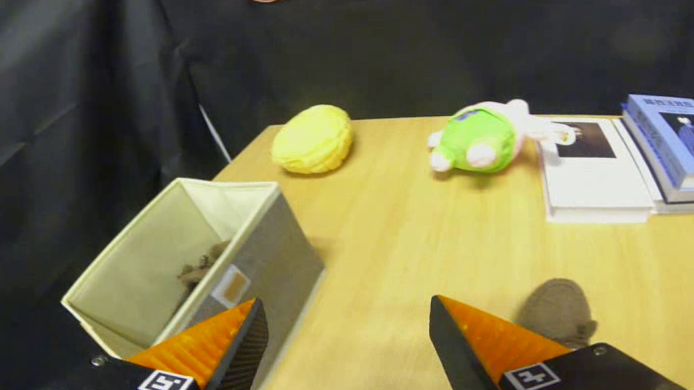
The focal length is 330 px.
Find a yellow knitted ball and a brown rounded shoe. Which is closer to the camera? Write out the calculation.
Yellow knitted ball: pixel (313, 139), depth ≈ 58.4 cm
Brown rounded shoe: pixel (557, 311), depth ≈ 23.2 cm
Compare the depths: 23.2 < 58.4
Closer: brown rounded shoe
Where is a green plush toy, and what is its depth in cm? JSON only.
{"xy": [481, 138], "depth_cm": 42.4}
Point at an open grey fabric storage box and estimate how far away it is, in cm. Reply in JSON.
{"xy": [168, 266], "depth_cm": 35.9}
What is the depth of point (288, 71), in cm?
91.2
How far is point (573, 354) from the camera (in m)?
0.065
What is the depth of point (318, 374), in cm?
28.7
